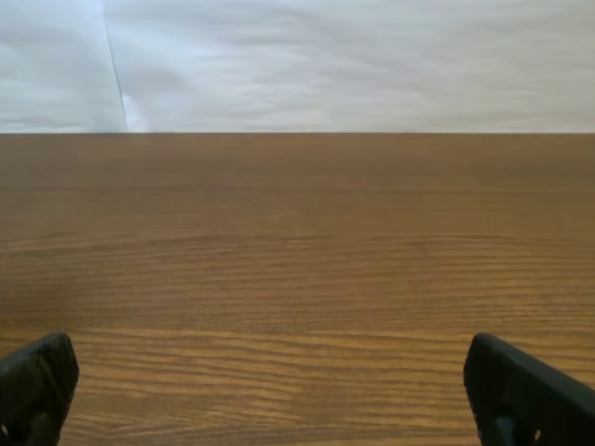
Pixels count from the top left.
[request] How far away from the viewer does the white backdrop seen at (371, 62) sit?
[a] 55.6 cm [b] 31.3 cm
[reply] a
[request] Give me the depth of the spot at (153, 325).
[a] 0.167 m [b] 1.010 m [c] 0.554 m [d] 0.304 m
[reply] d
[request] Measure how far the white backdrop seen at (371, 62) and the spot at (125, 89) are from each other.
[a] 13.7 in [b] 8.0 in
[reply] a
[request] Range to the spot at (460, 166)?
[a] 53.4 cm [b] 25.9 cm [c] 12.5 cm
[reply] a
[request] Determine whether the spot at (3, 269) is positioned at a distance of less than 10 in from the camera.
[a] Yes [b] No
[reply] b
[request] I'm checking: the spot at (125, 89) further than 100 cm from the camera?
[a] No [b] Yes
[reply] a
